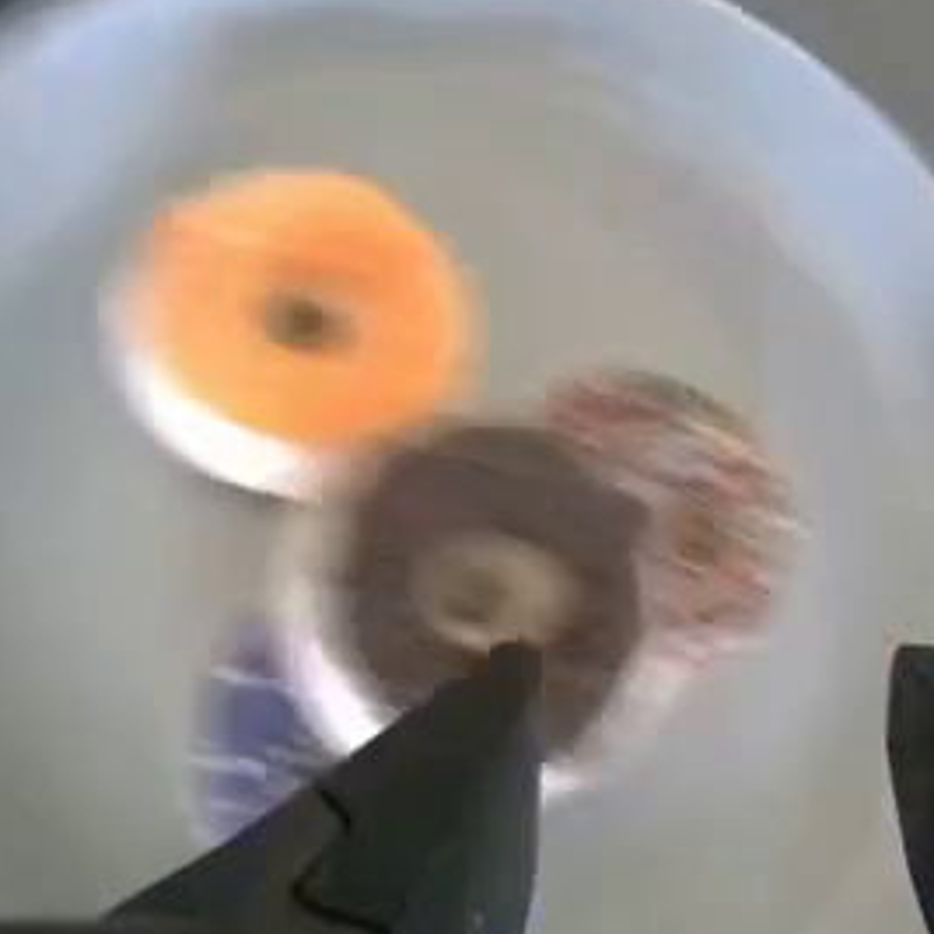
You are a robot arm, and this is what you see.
The orange donut is roughly 4 cm across.
The estimated depth of the orange donut from the camera is 16 cm.
